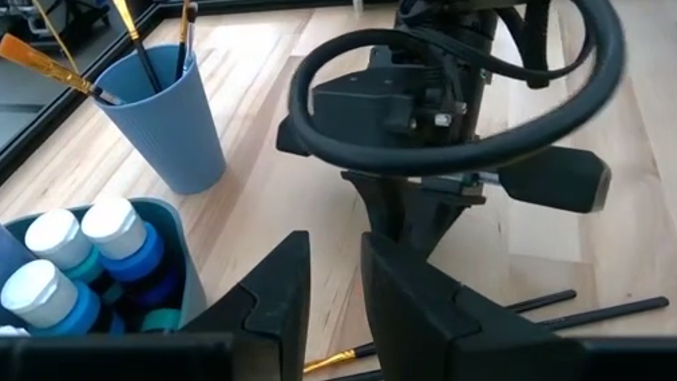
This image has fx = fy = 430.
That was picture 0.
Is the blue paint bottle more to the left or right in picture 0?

Left.

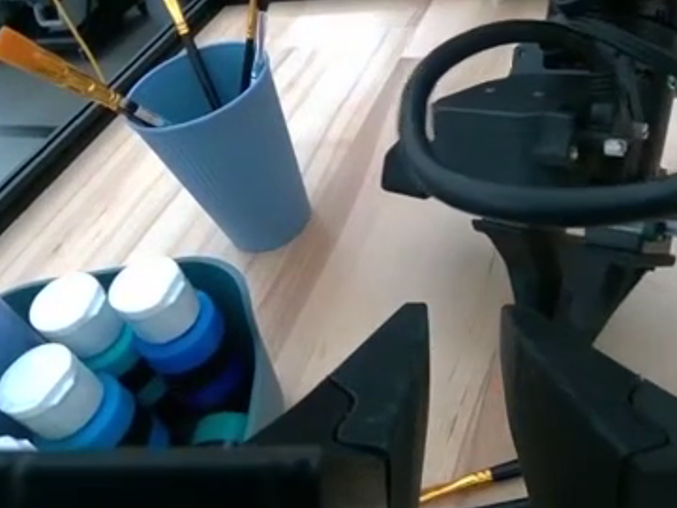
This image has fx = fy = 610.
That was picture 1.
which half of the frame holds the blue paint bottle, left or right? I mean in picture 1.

Left.

